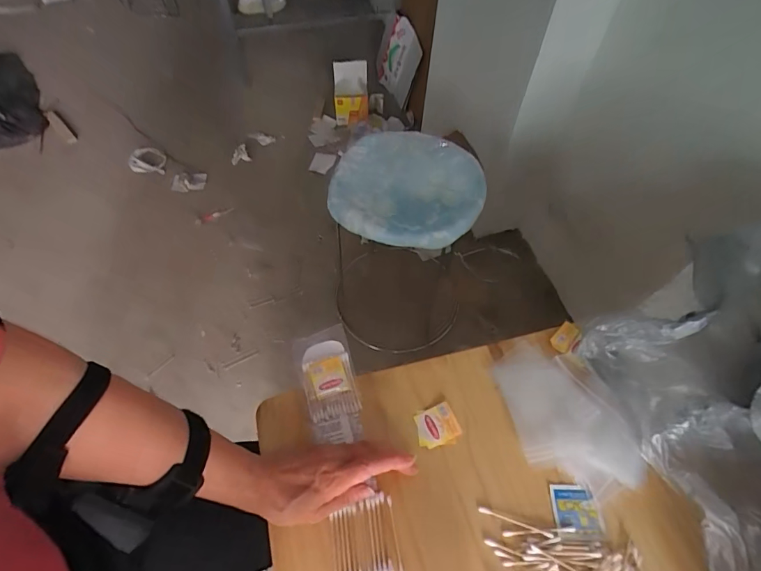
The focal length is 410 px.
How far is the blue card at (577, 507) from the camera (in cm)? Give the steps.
Endpoints: (551, 507), (596, 508)
Real size ≈ 4.5 cm
Size in pixels = √((596 - 551)² + (508 - 507)²) = 45 px
Distance from the camera = focal length × real size / size in pixels = 410 × 4.5 / 45 = 41.0 cm
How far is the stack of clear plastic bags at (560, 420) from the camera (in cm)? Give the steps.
Endpoints: (522, 343), (621, 484)
Real size ≈ 19.2 cm
Size in pixels = √((621 - 522)² + (484 - 343)²) = 172 px
Distance from the camera = focal length × real size / size in pixels = 410 × 19.2 / 172 = 45.8 cm
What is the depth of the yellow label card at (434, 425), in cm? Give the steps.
Endpoints: (419, 443), (460, 425)
Real size ≈ 5.0 cm
Size in pixels = √((460 - 419)² + (443 - 425)²) = 45 px
Distance from the camera = focal length × real size / size in pixels = 410 × 5.0 / 45 = 45.6 cm
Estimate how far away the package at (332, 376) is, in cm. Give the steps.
Endpoints: (317, 332), (341, 443)
Real size ≈ 13.3 cm
Size in pixels = √((341 - 317)² + (443 - 332)²) = 114 px
Distance from the camera = focal length × real size / size in pixels = 410 × 13.3 / 114 = 47.8 cm
